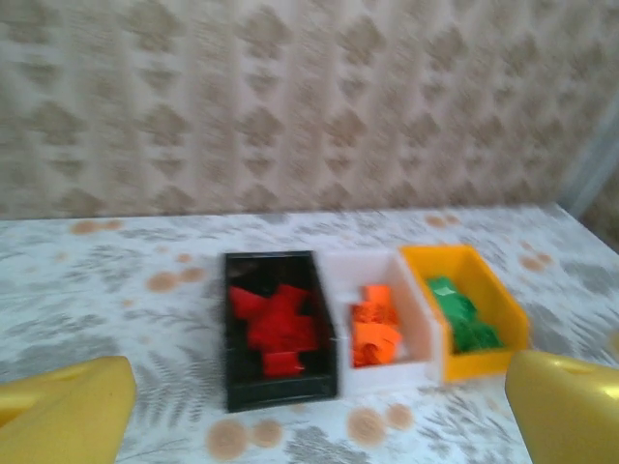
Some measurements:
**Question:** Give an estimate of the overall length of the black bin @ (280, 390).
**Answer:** 18.1 cm.

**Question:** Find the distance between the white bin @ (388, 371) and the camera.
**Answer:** 41.3 cm.

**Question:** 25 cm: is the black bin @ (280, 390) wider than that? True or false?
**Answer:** False.

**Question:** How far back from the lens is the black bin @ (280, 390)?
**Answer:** 38.3 cm.

